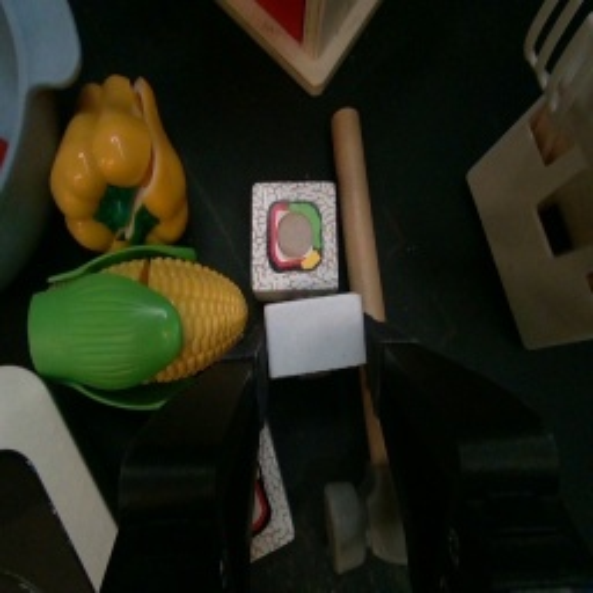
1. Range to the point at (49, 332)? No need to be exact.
approximately 13 cm
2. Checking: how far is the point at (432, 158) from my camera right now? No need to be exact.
approximately 20 cm
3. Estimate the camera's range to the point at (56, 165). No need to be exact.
approximately 14 cm
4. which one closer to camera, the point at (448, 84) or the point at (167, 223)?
the point at (167, 223)
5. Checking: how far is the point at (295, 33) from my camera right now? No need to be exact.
approximately 18 cm
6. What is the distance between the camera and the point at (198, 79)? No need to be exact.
approximately 19 cm
